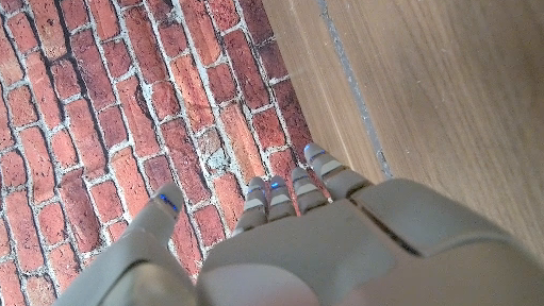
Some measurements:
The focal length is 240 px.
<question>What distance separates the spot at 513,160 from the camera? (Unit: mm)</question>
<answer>155mm.</answer>
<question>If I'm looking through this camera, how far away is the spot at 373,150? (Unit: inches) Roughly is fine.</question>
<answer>12in.</answer>
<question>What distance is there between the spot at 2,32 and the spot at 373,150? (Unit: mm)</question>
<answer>872mm.</answer>
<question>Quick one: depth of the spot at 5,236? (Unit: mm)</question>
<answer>480mm.</answer>
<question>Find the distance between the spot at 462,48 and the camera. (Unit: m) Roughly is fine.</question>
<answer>0.16m.</answer>
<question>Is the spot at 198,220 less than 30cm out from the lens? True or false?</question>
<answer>False.</answer>
